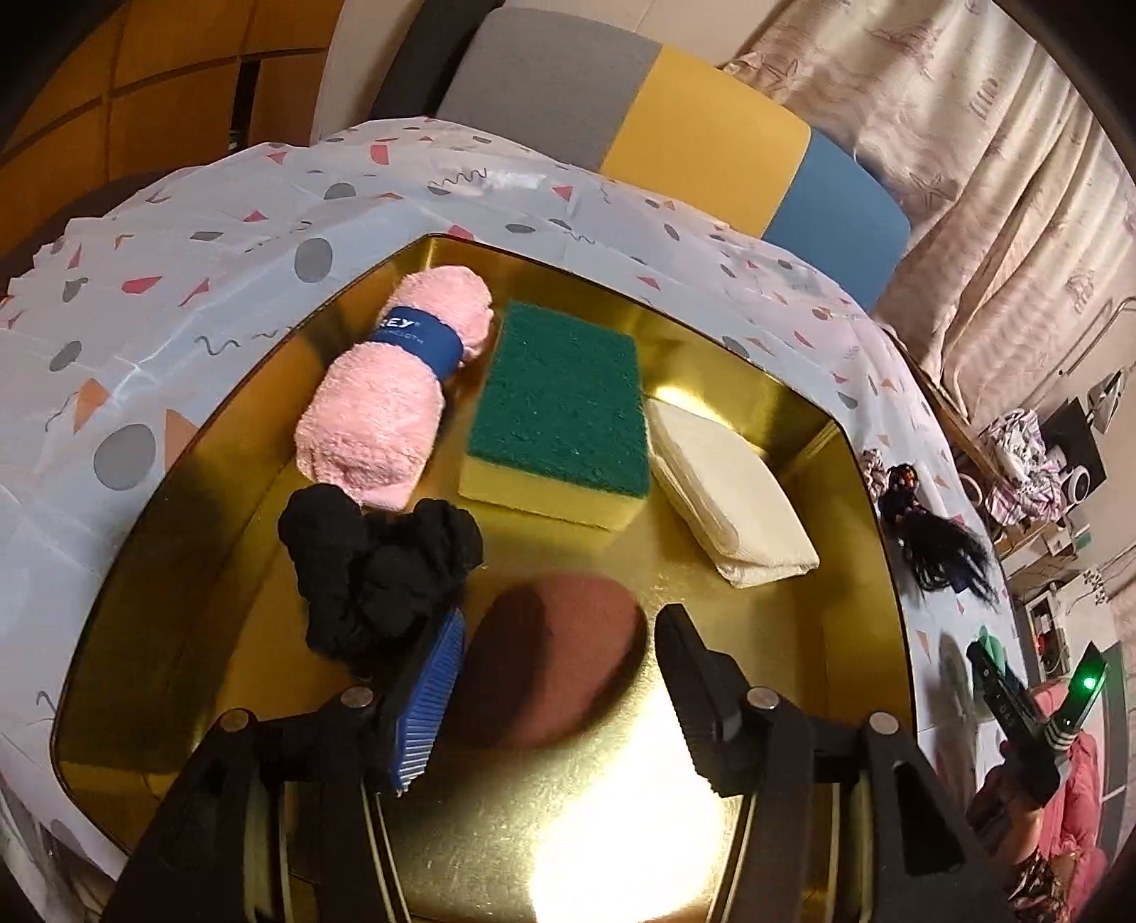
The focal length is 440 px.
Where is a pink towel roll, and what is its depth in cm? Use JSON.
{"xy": [368, 427], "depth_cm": 13.2}
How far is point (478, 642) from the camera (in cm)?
14.0
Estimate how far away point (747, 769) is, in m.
0.062
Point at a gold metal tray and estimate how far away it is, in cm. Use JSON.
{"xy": [605, 825], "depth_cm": 11.7}
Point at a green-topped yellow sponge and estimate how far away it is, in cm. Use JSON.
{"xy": [558, 440], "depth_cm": 15.9}
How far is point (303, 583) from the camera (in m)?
0.111
